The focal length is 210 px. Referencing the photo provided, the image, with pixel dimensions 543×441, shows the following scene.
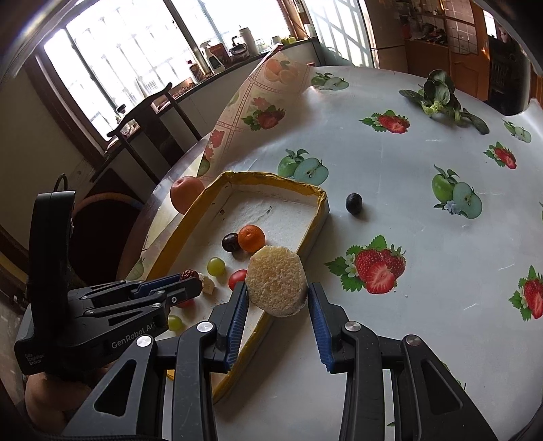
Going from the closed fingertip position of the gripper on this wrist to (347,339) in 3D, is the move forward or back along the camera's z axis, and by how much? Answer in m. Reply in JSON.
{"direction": "back", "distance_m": 0.056}

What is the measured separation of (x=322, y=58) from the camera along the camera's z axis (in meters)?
1.265

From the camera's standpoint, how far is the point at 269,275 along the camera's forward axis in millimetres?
113

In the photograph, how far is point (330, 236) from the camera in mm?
261

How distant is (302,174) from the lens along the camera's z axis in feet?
1.074

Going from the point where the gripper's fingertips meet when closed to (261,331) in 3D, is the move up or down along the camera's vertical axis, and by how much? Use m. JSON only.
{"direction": "down", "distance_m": 0.063}

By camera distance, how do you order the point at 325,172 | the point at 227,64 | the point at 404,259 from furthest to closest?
1. the point at 227,64
2. the point at 325,172
3. the point at 404,259

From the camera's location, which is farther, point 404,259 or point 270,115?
point 270,115

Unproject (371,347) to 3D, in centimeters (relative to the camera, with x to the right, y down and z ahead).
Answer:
(3.5, 4.3, 6.4)

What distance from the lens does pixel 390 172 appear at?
10.51 inches

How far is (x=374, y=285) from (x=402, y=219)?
3.80 inches

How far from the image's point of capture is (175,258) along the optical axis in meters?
0.301

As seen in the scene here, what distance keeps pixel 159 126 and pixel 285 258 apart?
1225 mm

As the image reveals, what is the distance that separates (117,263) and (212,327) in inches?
62.30

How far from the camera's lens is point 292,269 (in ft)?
0.370

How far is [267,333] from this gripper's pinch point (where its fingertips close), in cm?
11.7

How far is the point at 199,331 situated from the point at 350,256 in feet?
0.664

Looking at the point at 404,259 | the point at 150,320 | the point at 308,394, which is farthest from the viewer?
the point at 404,259

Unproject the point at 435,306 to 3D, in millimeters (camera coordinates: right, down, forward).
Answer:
(170, 79, 166)

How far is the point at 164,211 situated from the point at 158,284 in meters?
0.388

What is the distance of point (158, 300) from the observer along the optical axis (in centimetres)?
12.7

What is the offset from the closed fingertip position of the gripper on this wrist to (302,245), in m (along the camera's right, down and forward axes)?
(0.027, -0.023, 0.093)

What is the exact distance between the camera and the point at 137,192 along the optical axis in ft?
3.607

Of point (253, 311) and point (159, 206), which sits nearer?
point (253, 311)

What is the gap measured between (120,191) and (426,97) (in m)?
1.469

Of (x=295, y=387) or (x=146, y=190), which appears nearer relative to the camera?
(x=295, y=387)

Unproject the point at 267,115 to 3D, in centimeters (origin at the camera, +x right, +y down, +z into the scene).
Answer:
(-2.0, -25.9, 40.9)
